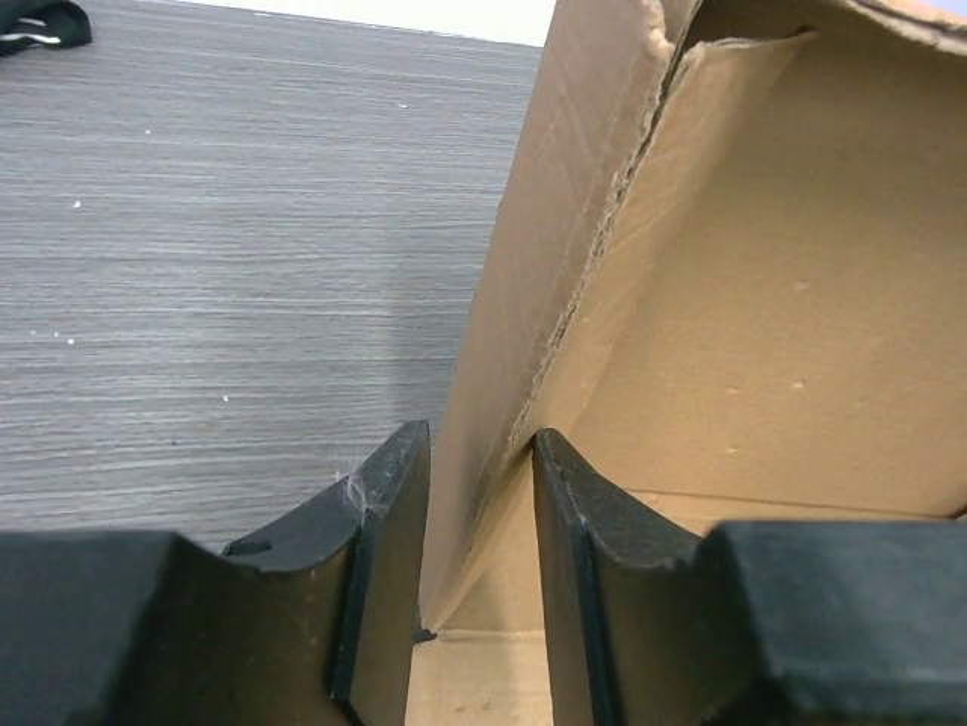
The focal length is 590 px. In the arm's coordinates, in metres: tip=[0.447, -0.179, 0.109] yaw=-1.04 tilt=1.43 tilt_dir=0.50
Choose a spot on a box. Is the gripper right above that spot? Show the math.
Box: at (722, 288)
Where the gripper would land: (475, 433)
Gap right in the image ≈ 0.067 m
Gap up in the image ≈ 0.044 m
Image right, in the arm's axes = (cos(yaw), sin(yaw)) = (cos(-1.04), sin(-1.04)) = (0.506, -0.862)
Image up, in the arm's axes = (-sin(yaw), cos(yaw)) = (0.862, 0.506)
Move = gap right × image right + gap up × image up = 0.067 × (0.506, -0.862) + 0.044 × (0.862, 0.506) = (0.072, -0.035) m
New position = tip + move = (0.447, -0.179) + (0.072, -0.035) = (0.519, -0.214) m
Length of the move = √(0.072² + (-0.035)²) = 0.080 m
Lined up (within 0.02 m)? 0.080 ≥ 0.02, so no
